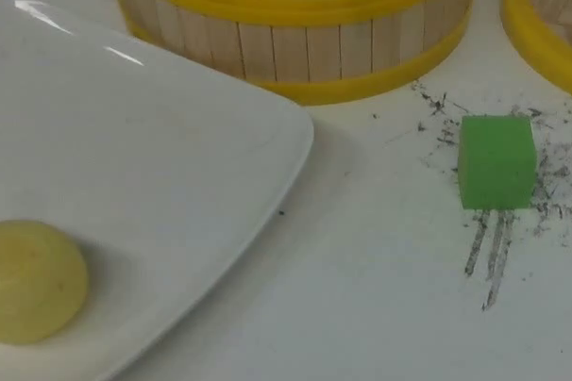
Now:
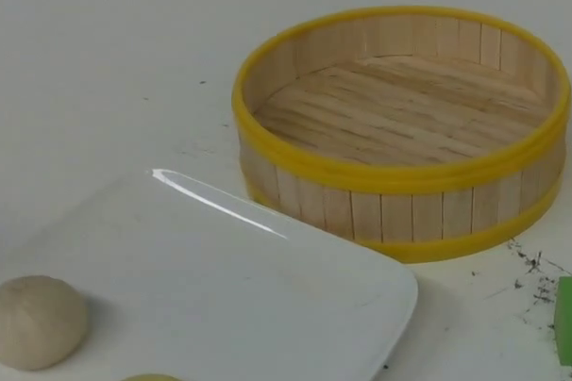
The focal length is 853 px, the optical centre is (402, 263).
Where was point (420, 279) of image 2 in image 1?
[317, 122]
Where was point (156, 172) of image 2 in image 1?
[22, 3]
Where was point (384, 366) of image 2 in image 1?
[279, 211]
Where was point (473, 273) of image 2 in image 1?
[374, 115]
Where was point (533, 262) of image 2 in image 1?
[438, 104]
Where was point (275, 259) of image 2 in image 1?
[159, 100]
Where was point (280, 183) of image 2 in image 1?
[161, 14]
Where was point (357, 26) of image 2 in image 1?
out of view
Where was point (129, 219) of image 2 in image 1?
out of view
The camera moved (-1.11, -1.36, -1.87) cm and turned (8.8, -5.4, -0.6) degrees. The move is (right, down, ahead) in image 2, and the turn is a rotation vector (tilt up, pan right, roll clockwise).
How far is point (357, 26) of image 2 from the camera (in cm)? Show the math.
Same point in image 1: out of view, so can't triangulate
Depth ≈ 56.2 cm
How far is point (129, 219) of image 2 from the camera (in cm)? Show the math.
Same point in image 1: out of view, so can't triangulate
Depth ≈ 50.5 cm
